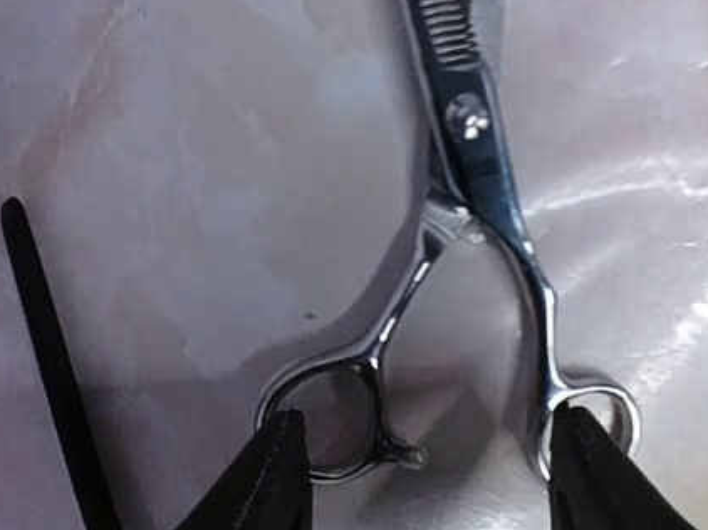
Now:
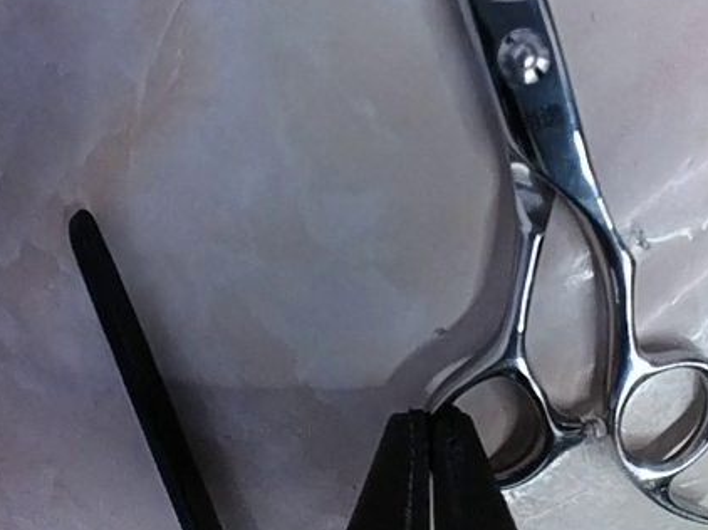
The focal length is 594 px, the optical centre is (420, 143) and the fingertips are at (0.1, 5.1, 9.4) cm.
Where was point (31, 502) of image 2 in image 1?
out of view
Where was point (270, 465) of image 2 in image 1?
[159, 443]
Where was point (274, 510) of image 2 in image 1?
[160, 489]
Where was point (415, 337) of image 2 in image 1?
[286, 320]
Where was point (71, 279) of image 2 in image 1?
out of view
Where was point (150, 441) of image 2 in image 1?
[56, 421]
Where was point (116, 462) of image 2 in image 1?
[25, 442]
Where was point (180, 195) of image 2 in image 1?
[96, 188]
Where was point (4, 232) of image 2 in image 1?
out of view
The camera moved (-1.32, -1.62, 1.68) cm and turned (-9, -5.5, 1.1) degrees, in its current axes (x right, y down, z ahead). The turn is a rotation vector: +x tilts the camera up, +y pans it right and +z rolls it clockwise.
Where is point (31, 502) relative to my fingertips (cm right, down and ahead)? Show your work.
In image 1: out of view, so can't triangulate
Depth by eye: about 10.5 cm
Right of the camera: about -9.6 cm
Down from the camera: about 8.8 cm
Offset = (right, down, depth) - fingertips = (-9.6, 8.8, 10.5) - (0.1, 5.1, 9.4) = (-9.7, 3.7, 1.1) cm
If I closed now, would that point be between the fingertips? no
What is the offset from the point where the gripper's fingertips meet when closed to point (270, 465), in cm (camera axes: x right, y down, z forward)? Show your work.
In image 1: (159, 443)
Lens distortion: significant, but it mostly cancels in the depth
Corrected for the turn = (159, 443) rotated by (9, 5.5, -1.1) degrees = (243, 330)
Disparity in y = 330 - 465 = -135 px
Pixels from centre = 330 - 143 = 187 px
Depth = (focal length * move down - pixels from centre * move ahead) / disparity = (594 * (-1.62) - 187 * 1.68) / (-135) = (-962.28 - 314.16) / (-135) = -1276.44 / (-135) = 9.5 cm
Right of the camera: about -2.7 cm
Down from the camera: about 5.9 cm
Offset = (right, down, depth) - fingertips = (-2.7, 5.9, 9.5) - (0.1, 5.1, 9.4) = (-2.8, 0.8, 0.1) cm
If I closed now, would that point be between the fingertips? maybe
